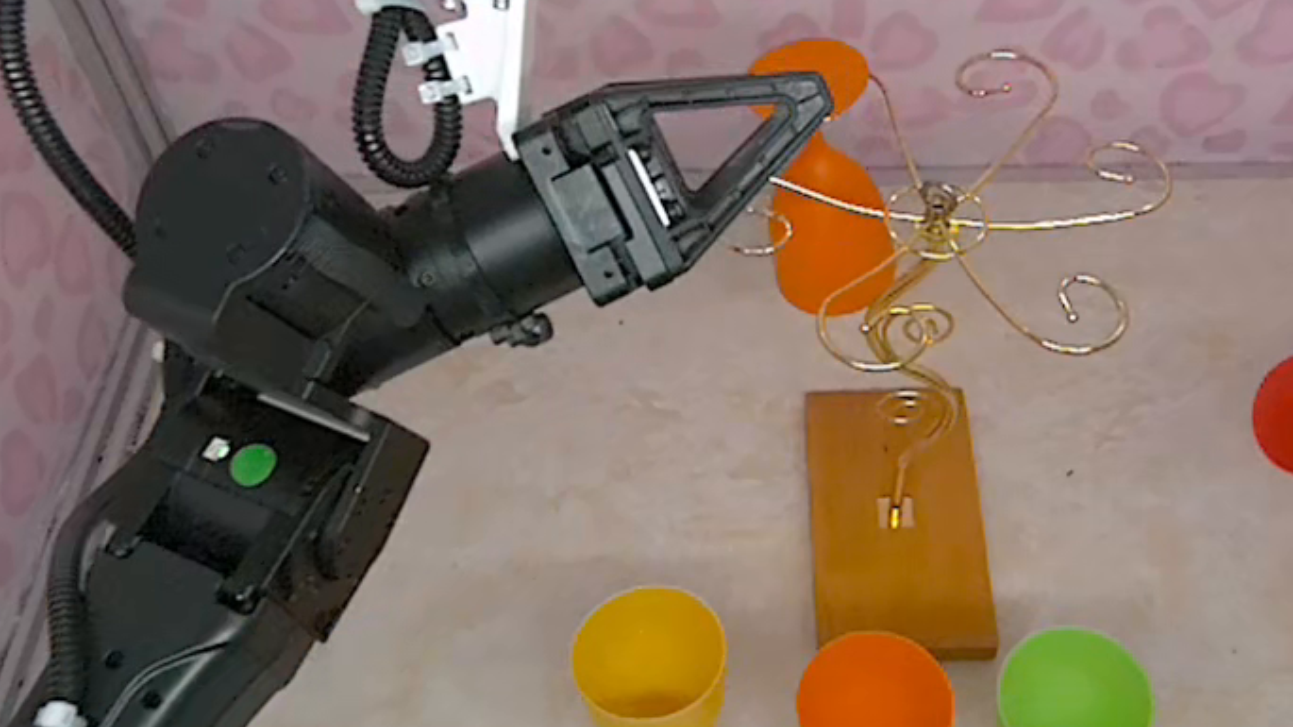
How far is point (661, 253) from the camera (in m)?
0.462
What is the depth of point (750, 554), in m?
1.002
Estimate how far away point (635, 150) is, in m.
0.459
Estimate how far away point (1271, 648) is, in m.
0.952
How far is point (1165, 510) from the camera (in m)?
1.025
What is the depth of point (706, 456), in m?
1.050
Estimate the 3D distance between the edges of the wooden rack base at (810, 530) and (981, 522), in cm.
12.2
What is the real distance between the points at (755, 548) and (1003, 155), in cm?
44.6
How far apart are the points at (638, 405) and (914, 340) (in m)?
0.309
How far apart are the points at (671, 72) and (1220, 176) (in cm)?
48.6
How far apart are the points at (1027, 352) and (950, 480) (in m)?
0.344
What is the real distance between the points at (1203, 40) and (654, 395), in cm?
53.8
